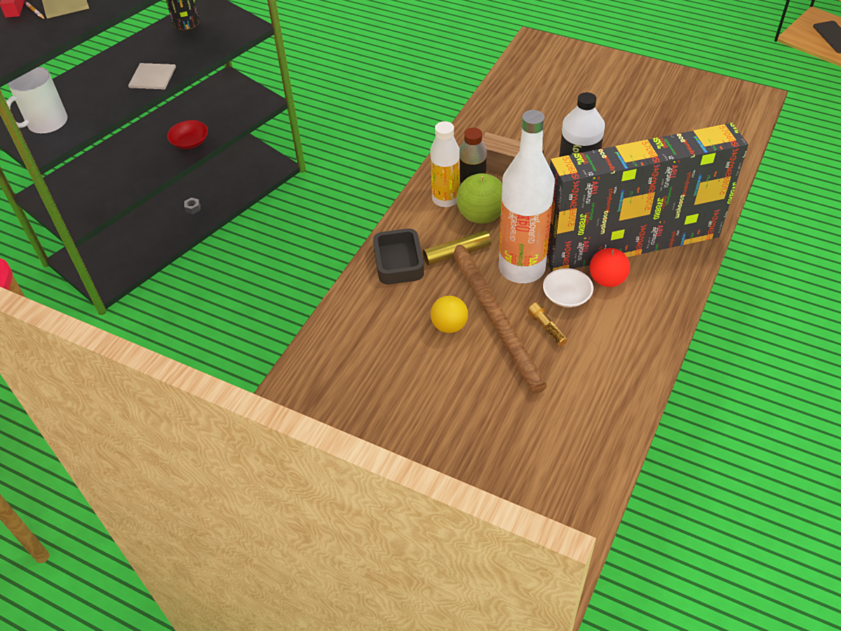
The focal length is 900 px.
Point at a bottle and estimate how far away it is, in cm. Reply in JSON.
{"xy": [526, 206], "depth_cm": 130.6}
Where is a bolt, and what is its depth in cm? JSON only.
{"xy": [547, 323], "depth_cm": 135.9}
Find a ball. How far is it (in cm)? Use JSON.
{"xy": [449, 314], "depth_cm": 133.7}
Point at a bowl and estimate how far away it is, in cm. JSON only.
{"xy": [568, 287], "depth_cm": 142.2}
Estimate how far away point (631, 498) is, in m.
1.86
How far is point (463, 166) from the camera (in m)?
1.53
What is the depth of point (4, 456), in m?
1.98
